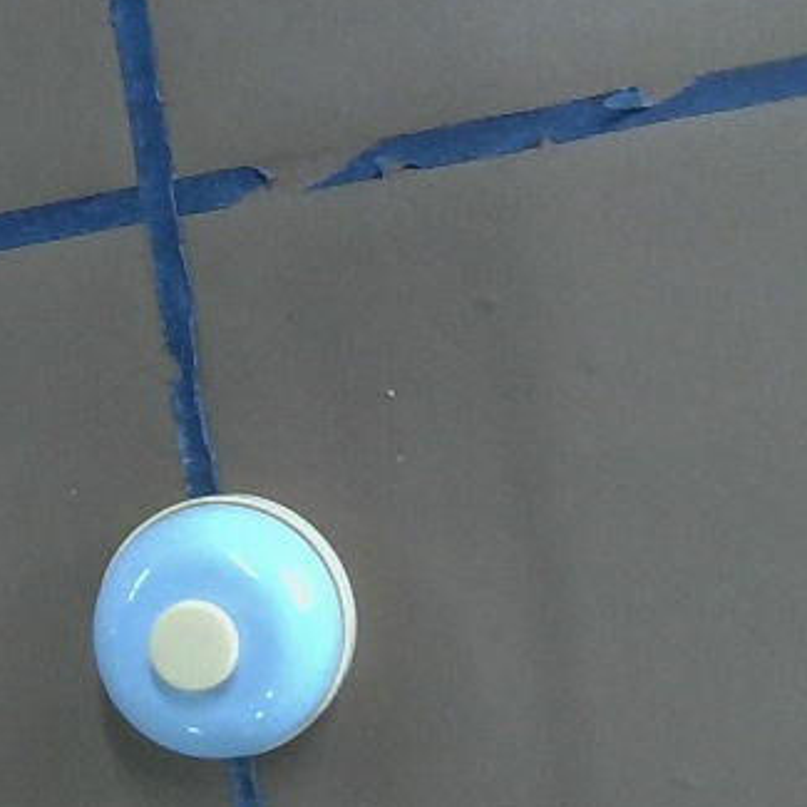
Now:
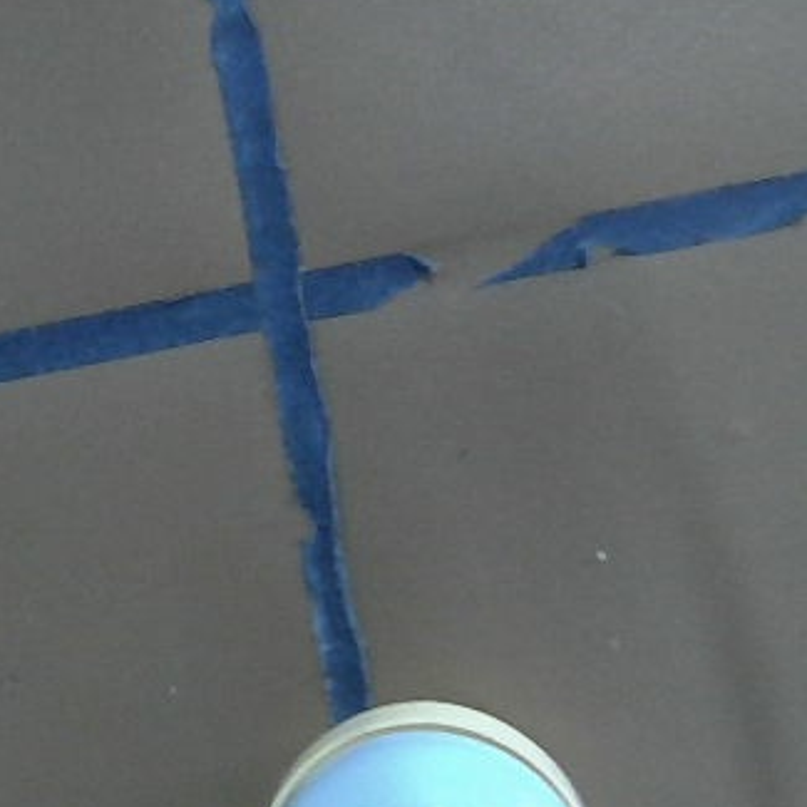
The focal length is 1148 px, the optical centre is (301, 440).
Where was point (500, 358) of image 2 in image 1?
[318, 245]
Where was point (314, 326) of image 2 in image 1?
[182, 220]
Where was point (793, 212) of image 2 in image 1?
[536, 137]
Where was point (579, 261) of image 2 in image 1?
[378, 173]
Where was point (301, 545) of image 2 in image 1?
[170, 383]
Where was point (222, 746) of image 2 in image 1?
[107, 533]
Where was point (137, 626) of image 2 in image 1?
[47, 444]
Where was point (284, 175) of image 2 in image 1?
[162, 106]
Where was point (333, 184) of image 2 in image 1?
[199, 113]
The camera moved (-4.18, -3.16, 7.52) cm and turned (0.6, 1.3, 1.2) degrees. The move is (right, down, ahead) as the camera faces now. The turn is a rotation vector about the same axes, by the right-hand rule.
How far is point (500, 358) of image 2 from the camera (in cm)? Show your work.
Match in image 1: (318, 245)
Lens distortion: small
Without the rotation = (318, 245) rotated by (-0.6, -1.3, -1.2) degrees = (288, 257)
Parallax in x = 288 - 500 = -212 px
Pixels from centre = 288 - 301 = -13 px
Depth = (focal length * move right - pixels from centre * move ahead) / parallax = (1148 * (-4.18) - (-13) * 7.52) / (-212) = (-4798.64 - (-97.76)) / (-212) = -4700.88 / (-212) = 22.2 cm
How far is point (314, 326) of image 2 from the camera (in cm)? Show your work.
Match in image 1: (182, 220)
Lens distortion: small
Without the rotation = (182, 220) rotated by (-0.6, -1.3, -1.2) degrees = (151, 235)
Parallax in x = 151 - 314 = -163 px
Pixels from centre = 151 - 301 = -150 px
Depth = (focal length * move right - pixels from centre * move ahead) / parallax = (1148 * (-4.18) - (-150) * 7.52) / (-163) = (-4798.64 - (-1128)) / (-163) = -3670.64 / (-163) = 22.5 cm
